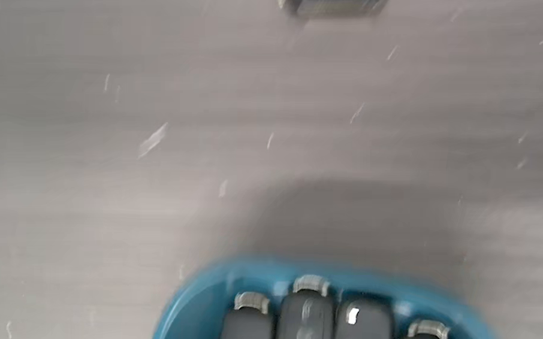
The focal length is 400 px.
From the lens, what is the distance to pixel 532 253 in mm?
211

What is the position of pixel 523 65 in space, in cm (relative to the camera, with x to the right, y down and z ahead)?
(15.2, -5.8, 22.8)

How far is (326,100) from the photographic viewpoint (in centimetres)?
26.0

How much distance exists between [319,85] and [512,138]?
0.122m

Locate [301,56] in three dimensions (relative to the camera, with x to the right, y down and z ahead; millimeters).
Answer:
(21, -70, 270)

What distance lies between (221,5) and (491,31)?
0.180 meters

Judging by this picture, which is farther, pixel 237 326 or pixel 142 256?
pixel 142 256

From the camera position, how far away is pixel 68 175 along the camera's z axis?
30.9 centimetres

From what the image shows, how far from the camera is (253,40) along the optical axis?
28.2 centimetres

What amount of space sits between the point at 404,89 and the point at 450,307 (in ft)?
0.434

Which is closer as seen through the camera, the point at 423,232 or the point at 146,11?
the point at 423,232

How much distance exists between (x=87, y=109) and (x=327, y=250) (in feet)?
0.656

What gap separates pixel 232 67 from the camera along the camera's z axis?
0.930 ft

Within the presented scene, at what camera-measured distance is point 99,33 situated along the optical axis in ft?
1.052

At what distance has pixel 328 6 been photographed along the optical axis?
0.848ft

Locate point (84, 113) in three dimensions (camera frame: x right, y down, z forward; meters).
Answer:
(-0.133, -0.037, 0.313)

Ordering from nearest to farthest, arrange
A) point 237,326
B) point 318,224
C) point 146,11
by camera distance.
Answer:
point 237,326
point 318,224
point 146,11

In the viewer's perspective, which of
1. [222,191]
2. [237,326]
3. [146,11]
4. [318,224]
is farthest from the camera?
[146,11]

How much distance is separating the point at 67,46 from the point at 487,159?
1.010ft

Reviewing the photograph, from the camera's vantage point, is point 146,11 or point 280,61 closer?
point 280,61

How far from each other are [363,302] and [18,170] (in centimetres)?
26.8

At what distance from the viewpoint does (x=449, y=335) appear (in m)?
0.199

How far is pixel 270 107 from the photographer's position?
0.889 ft
